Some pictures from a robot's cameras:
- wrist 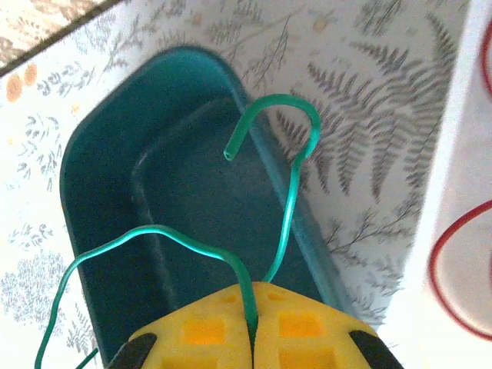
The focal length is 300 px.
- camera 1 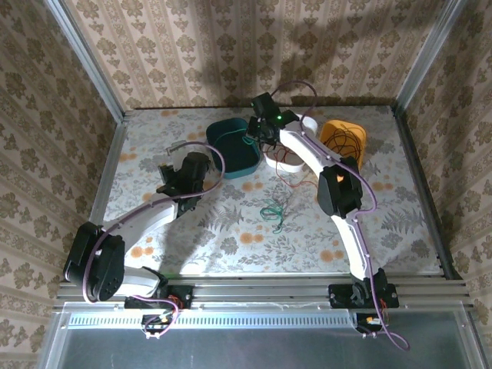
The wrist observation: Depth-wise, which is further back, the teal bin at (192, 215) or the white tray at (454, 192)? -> The teal bin.
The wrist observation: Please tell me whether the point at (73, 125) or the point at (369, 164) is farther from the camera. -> The point at (73, 125).
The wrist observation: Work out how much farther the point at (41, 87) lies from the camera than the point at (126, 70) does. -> 68 mm.
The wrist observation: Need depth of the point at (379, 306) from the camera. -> 179 mm.
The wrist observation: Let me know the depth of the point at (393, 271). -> 174 mm.
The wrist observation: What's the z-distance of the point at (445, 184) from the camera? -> 163 mm.
